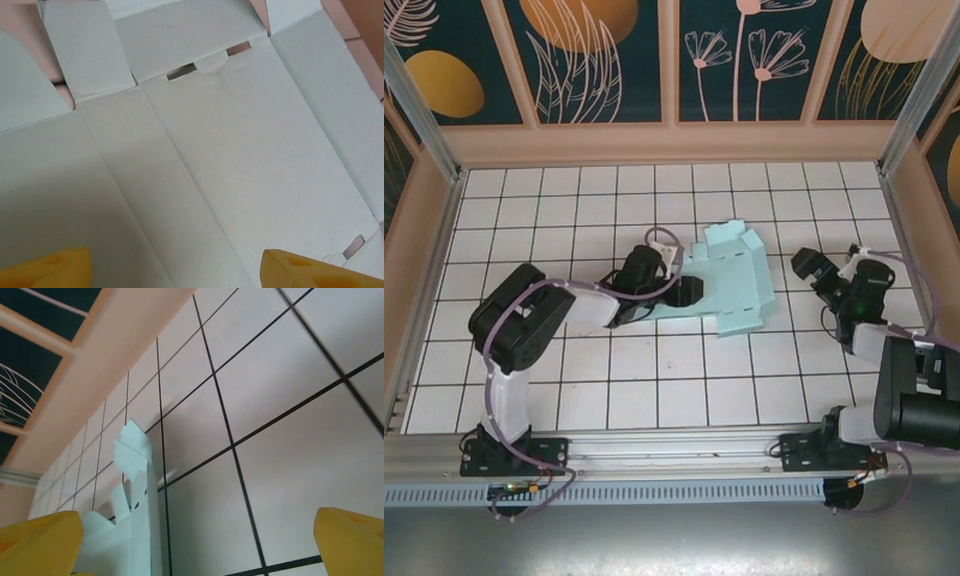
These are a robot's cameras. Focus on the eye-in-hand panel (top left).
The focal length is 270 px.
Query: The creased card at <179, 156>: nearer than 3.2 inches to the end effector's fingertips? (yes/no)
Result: yes
